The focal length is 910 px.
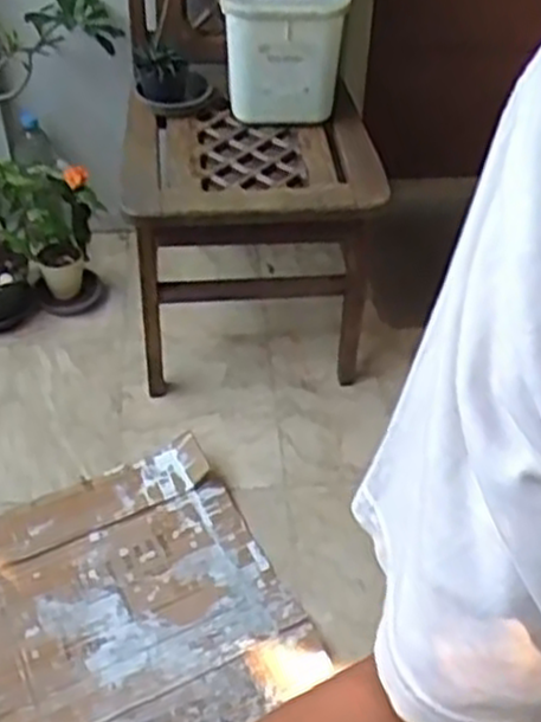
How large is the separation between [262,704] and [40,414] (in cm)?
72.3

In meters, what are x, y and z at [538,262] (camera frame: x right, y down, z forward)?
(0.070, -0.026, 0.233)

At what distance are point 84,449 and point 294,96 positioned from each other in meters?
0.753

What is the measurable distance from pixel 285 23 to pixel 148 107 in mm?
328

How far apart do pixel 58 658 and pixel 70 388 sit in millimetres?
574

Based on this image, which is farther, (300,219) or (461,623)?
(300,219)

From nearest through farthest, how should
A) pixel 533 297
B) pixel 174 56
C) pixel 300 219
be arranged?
pixel 533 297 → pixel 300 219 → pixel 174 56

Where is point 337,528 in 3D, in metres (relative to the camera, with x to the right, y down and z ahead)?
(0.120, 0.296, 1.616)

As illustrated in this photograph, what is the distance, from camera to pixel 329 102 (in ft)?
5.369

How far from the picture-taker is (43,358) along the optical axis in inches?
72.87

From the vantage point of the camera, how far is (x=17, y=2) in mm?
1774

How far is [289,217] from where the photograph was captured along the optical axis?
150.2 cm

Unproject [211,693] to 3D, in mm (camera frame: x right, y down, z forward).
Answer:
(-87, 493, 1376)

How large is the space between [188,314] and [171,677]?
77.2 centimetres

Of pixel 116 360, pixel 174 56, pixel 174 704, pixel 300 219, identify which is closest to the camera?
pixel 174 704

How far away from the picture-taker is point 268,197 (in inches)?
59.87

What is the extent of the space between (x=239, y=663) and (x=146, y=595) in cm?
20.4

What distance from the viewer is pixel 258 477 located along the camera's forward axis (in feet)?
5.589

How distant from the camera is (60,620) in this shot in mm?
1481

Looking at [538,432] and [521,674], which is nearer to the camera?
[538,432]

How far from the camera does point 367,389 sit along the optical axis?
1869mm

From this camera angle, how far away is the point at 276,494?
1.678 m

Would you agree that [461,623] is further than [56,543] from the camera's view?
No
